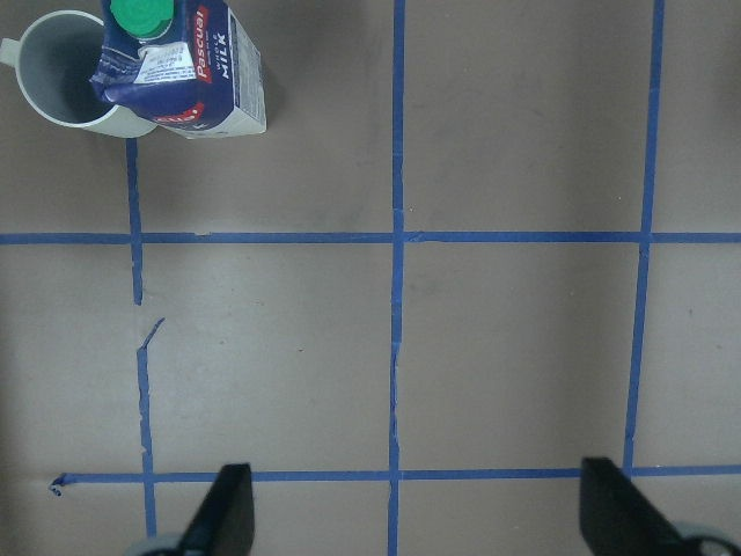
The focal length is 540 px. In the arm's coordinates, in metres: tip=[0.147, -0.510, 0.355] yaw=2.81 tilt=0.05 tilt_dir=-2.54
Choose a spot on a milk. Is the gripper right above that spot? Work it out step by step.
Milk: at (190, 71)
Where the gripper would land: (376, 310)
Offset right in the picture ~ -0.106 m
Offset up in the picture ~ 0.166 m
Picture right, in the arm's axes = (cos(yaw), sin(yaw)) = (cos(2.81), sin(2.81)) = (-0.946, 0.326)
Picture up, in the arm's axes = (-sin(yaw), cos(yaw)) = (-0.326, -0.946)
Move = offset right * picture right + offset up * picture up = -0.106 * (-0.946, 0.326) + 0.166 * (-0.326, -0.946) = (0.046, -0.192) m
Goal = tip + move = (0.147, -0.510) + (0.046, -0.192) = (0.193, -0.702) m
Distance to move = sqrt(0.046**2 + (-0.192)**2) = 0.197 m
Lined up (within 0.02 m)? 0.197 >= 0.02, so no
